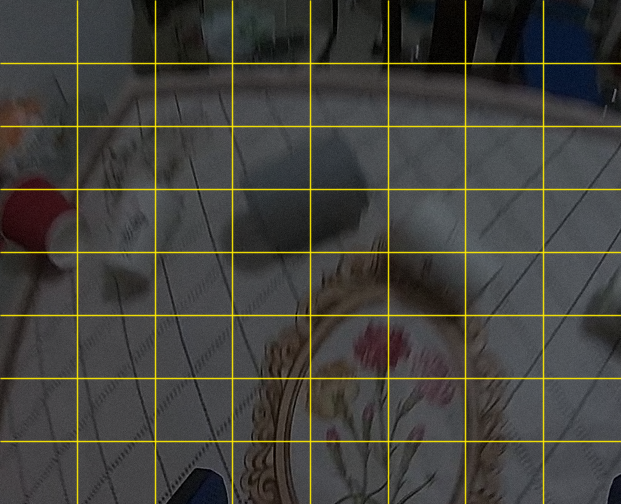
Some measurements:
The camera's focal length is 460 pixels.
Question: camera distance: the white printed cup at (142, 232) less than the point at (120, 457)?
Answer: nope

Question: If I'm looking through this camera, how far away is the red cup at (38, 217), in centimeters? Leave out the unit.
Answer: 45

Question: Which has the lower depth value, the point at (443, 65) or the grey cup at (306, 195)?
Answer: grey cup at (306, 195)

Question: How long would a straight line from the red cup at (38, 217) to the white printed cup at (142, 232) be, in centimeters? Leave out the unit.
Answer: 15

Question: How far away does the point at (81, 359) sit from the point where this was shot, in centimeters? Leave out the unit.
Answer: 42

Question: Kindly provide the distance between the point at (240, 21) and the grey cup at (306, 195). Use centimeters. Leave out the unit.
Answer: 94

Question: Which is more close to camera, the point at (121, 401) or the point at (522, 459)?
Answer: point at (522, 459)

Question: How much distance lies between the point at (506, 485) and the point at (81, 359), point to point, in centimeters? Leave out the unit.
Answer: 42

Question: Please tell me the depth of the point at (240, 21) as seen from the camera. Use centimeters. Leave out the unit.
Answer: 112

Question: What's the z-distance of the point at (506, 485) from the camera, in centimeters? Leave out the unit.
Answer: 30

